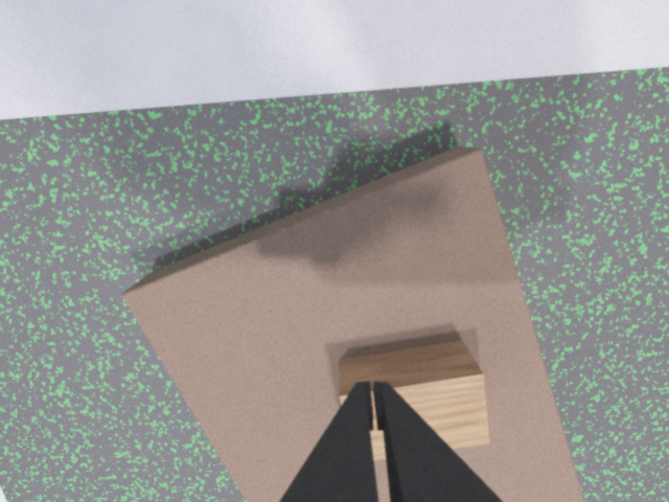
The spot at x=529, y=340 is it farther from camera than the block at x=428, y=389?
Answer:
yes
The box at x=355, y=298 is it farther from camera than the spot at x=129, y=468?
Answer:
no
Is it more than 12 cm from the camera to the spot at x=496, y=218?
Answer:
yes
